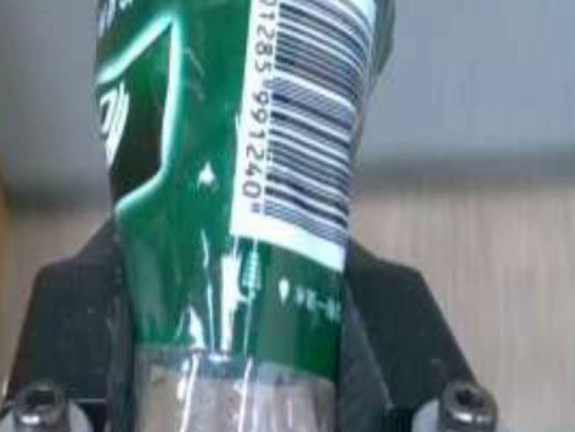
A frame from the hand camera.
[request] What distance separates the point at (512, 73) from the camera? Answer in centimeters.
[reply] about 59.0 cm
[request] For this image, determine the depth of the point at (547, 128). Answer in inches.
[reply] about 24.5 in
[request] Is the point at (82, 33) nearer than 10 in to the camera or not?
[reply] no
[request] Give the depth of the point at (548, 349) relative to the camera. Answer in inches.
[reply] about 24.8 in
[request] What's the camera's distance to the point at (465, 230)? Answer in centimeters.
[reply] about 66.4 cm
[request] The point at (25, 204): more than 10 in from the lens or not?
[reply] yes
